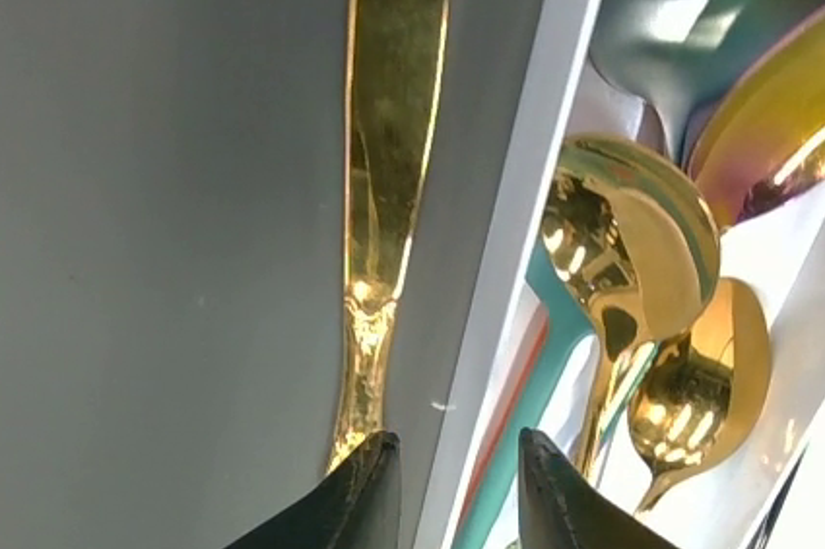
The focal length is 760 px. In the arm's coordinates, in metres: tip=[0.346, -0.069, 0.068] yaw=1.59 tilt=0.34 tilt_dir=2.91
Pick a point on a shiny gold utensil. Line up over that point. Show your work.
Shiny gold utensil: pixel (800, 115)
Spot straight below the gripper: (439, 318)
Error right in the picture: about 0.068 m
Error up in the picture: about 0.057 m
Picture right, in the arm's axes = (cos(yaw), sin(yaw)) = (cos(1.59), sin(1.59)) = (-0.019, 1.000)
Picture up, in the arm's axes = (-sin(yaw), cos(yaw)) = (-1.000, -0.019)
Move = error right * picture right + error up * picture up = 0.068 * (-0.019, 1.000) + 0.057 * (-1.000, -0.019) = (-0.058, 0.067) m
Goal = tip + move = (0.346, -0.069) + (-0.058, 0.067) = (0.288, -0.002) m
Distance to move = sqrt((-0.058)^2 + 0.067^2) = 0.089 m
Already lined up (within 0.02 m)? 0.089 >= 0.02, so no
